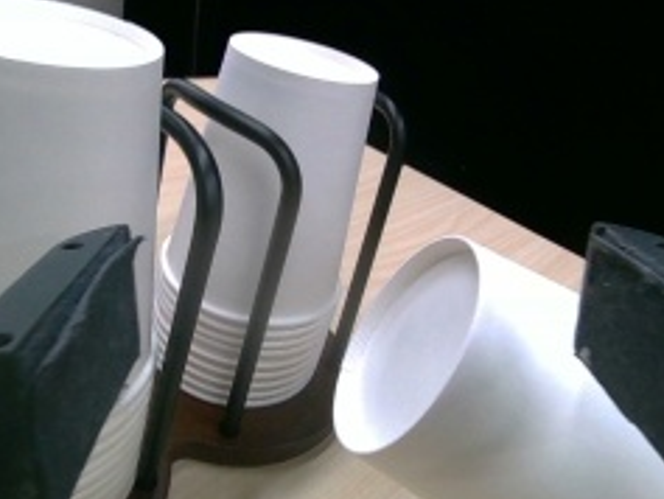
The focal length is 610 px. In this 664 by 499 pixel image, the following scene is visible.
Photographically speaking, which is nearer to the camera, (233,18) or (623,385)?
(623,385)

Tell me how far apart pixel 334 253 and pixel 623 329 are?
0.494 feet

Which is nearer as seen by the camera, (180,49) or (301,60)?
(301,60)

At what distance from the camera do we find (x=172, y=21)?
1.462 m

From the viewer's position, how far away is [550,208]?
3.700 ft

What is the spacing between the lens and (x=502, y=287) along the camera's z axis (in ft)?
0.410

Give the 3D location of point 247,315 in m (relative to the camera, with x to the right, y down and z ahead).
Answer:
(-0.031, 0.024, 0.220)

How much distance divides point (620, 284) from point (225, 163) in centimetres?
14.5

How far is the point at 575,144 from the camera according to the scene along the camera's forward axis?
1.076 metres

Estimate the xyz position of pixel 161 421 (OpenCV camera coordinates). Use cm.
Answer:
(-5.3, 5.3, 18.6)

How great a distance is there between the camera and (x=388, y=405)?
0.139m

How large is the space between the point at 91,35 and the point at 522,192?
109.1 centimetres

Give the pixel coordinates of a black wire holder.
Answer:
(250, 424)

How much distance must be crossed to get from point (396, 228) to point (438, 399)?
0.348 m

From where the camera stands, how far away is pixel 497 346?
0.118 m

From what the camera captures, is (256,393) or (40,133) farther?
(256,393)

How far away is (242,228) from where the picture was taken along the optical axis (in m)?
0.209

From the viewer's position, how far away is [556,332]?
0.125m
